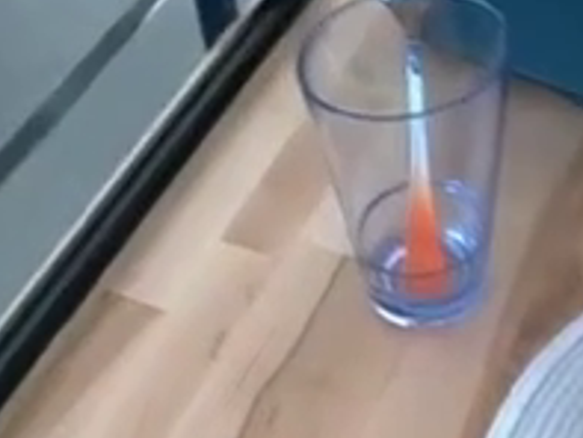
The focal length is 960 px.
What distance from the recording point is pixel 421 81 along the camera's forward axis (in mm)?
448

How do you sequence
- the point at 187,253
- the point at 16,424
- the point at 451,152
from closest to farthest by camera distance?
1. the point at 451,152
2. the point at 16,424
3. the point at 187,253

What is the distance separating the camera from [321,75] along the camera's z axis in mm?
423

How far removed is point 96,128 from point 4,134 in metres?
0.21

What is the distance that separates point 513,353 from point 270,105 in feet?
0.80

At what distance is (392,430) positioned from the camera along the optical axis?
45.0cm

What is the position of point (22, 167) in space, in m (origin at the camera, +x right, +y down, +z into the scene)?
(-0.555, -0.107, 1.953)

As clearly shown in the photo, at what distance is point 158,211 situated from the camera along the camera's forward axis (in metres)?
0.58

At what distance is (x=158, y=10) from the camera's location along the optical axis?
7.309 feet

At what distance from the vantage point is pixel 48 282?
538 mm

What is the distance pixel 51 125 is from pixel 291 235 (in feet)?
5.17

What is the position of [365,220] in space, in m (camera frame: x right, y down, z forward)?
(0.032, 0.001, 0.439)

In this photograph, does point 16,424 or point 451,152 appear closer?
point 451,152

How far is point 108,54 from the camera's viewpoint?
2.15 metres

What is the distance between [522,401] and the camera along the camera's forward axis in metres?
0.45

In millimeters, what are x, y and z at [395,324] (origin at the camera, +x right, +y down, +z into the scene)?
(52, 54, 493)

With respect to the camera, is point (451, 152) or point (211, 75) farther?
point (211, 75)

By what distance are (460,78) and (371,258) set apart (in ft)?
0.29

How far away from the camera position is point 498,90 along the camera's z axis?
40.2 centimetres

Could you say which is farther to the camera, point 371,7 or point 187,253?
point 187,253

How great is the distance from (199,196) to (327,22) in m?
0.18

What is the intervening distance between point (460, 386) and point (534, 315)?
55mm

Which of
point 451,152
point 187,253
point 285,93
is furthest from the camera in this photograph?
point 285,93
